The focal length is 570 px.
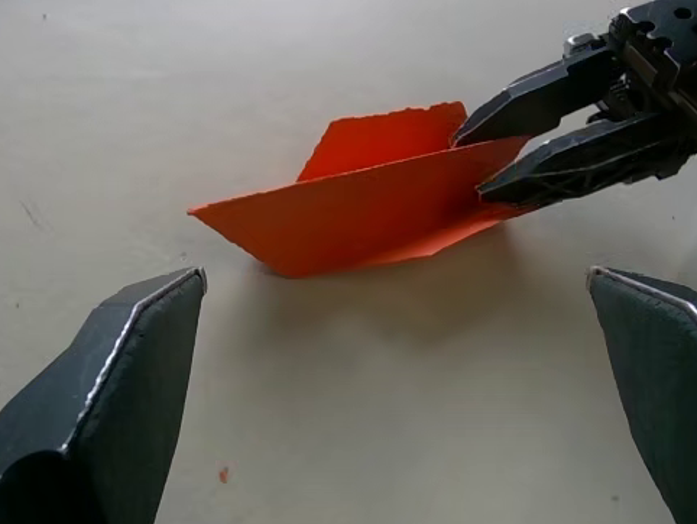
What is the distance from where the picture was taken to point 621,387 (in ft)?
0.304

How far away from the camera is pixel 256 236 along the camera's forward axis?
0.179 metres

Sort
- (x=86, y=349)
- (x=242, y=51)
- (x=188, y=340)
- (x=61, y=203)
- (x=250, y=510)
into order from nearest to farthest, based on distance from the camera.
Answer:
(x=86, y=349) < (x=188, y=340) < (x=250, y=510) < (x=61, y=203) < (x=242, y=51)

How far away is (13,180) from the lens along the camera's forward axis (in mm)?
196

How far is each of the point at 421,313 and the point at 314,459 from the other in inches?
2.66

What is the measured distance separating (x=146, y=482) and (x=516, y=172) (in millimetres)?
167

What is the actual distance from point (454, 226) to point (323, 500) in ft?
0.373

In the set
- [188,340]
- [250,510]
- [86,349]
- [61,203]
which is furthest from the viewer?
[61,203]

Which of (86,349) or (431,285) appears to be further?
(431,285)

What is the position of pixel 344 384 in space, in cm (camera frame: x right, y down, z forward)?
(-0.1, 3.8, 18.1)

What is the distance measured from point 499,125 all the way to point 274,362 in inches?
4.83

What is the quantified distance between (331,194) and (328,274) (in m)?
0.038

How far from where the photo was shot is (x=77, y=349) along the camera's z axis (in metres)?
0.070

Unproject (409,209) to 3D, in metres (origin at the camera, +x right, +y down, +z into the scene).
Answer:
(0.022, -0.019, 0.205)

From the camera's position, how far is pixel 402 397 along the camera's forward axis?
183 mm

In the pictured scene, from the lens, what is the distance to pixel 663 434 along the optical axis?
79 millimetres

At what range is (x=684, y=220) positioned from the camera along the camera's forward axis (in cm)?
27.5

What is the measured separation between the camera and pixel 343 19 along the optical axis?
1.029ft

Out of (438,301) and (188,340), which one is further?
(438,301)

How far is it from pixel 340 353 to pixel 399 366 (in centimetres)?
2.0

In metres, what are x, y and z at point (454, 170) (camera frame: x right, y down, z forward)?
(0.038, -0.033, 0.205)

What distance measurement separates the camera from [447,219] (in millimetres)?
221
